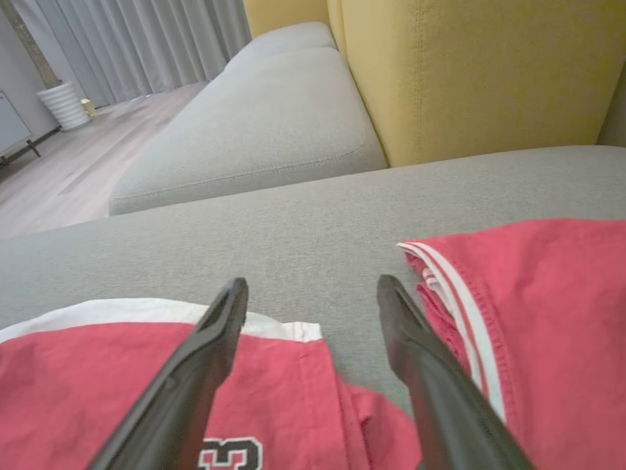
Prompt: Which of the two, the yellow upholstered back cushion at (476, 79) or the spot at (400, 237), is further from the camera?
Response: yellow upholstered back cushion at (476, 79)

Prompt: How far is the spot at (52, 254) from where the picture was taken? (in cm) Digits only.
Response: 40

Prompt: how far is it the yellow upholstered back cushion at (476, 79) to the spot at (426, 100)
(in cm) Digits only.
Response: 7

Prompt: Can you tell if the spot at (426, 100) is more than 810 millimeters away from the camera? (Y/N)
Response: N

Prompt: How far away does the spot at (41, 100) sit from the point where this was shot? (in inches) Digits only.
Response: 114

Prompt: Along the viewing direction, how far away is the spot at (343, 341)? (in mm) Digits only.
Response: 211

